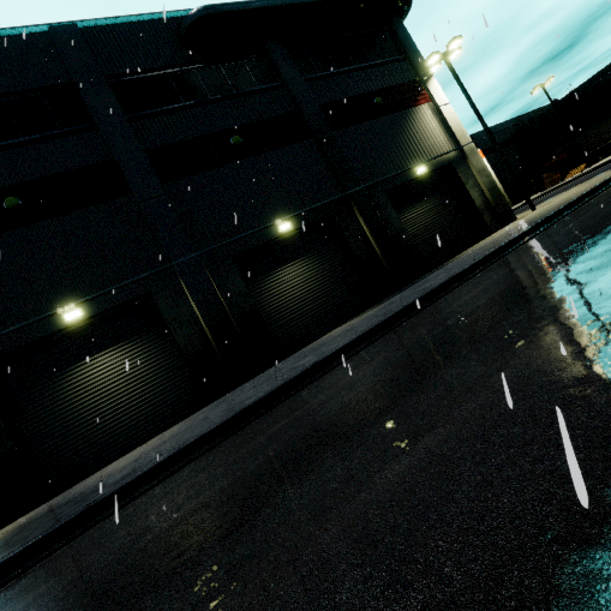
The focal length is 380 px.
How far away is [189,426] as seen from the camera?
35.1 ft

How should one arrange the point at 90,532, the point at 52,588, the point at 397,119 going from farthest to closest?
the point at 397,119 > the point at 90,532 > the point at 52,588

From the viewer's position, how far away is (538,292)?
581 cm

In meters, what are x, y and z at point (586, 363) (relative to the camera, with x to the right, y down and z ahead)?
(2.34, 0.47, 3.11)

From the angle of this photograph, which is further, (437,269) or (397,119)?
(397,119)

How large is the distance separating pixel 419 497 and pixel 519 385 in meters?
1.44

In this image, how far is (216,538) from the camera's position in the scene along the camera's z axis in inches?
154

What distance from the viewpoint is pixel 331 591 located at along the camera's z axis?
237 cm

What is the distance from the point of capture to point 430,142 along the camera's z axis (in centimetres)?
1922

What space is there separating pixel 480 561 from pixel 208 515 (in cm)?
346

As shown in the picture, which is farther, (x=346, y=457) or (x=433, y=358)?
(x=433, y=358)

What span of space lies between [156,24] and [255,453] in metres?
17.7

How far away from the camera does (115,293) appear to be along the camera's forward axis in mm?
13221

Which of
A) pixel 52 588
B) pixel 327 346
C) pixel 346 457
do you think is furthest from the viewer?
pixel 327 346

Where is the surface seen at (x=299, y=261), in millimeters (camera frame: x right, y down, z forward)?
(-219, -1899, 15951)

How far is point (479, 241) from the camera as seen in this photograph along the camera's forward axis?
19.4 metres

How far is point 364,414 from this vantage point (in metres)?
4.91

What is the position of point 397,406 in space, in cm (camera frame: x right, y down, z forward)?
(109, 116, 455)

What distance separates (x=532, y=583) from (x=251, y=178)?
15616 mm

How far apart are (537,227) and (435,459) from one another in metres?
12.5

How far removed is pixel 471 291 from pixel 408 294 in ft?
13.1

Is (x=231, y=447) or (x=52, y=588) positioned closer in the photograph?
(x=52, y=588)

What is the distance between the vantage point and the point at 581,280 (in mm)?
5205
